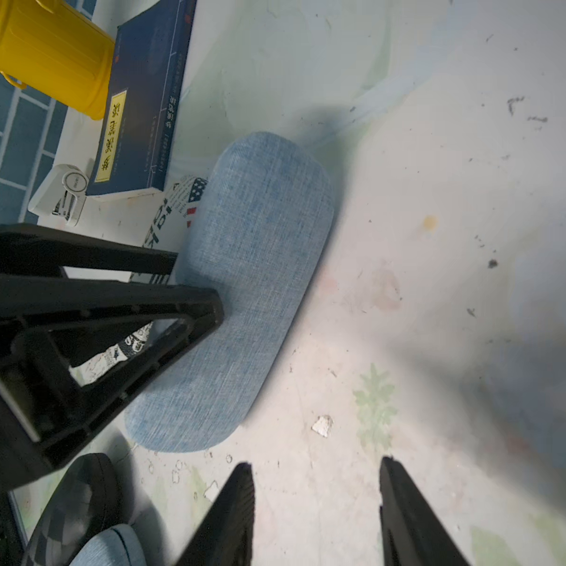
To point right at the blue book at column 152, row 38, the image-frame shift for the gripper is up.
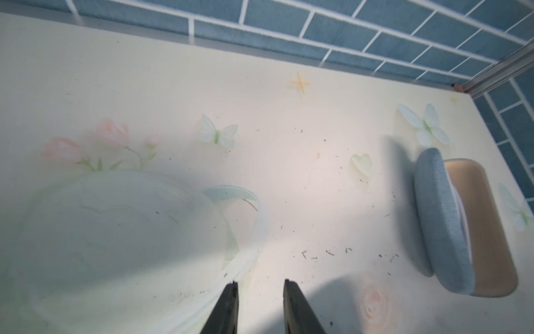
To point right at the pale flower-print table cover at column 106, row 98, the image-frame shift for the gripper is up.
